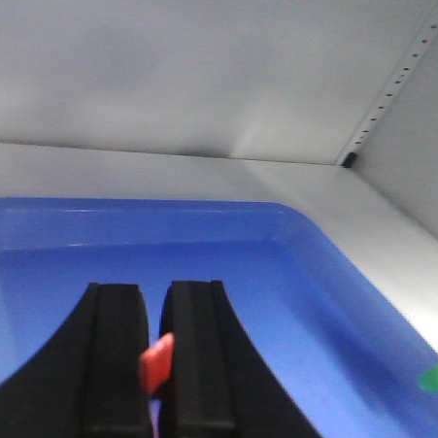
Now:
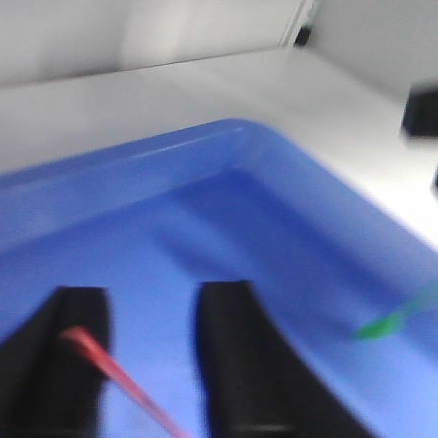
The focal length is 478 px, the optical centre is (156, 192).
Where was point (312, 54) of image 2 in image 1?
[355, 175]
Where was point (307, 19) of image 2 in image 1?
[354, 149]
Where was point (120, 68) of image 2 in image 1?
[199, 151]
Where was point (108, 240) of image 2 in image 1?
[171, 259]
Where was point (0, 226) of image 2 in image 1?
[106, 230]
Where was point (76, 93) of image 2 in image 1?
[164, 161]
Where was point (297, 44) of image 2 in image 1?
[344, 165]
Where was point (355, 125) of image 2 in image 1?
[377, 237]
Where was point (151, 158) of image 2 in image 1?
[212, 214]
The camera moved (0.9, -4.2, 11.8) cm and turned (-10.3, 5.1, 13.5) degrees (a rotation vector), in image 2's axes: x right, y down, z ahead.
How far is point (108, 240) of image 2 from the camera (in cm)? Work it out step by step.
Match in image 1: (171, 259)
Lens distortion: small
Without the rotation = (171, 259) rotated by (10.3, -5.1, -13.5) degrees = (134, 173)
Shift in y = 173 - 240 = -67 px
Pixels from centre = 173 - 192 = -19 px
Depth = (focal length * move down - pixels from centre * move ahead) / shift = (478 * (-4.2) - (-19) * 11.8) / (-67) = (-2007.6 - (-224.2)) / (-67) = -1783.4 / (-67) = 26.6 cm
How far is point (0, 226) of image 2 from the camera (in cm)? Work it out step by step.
Match in image 1: (106, 230)
Lens distortion: small
Without the rotation = (106, 230) rotated by (10.3, -5.1, -13.5) degrees = (63, 160)
Shift in y = 160 - 226 = -66 px
Pixels from centre = 160 - 192 = -32 px
Depth = (focal length * move down - pixels from centre * move ahead) / shift = (478 * (-4.2) - (-32) * 11.8) / (-66) = (-2007.6 - (-377.6)) / (-66) = -1630 / (-66) = 24.7 cm
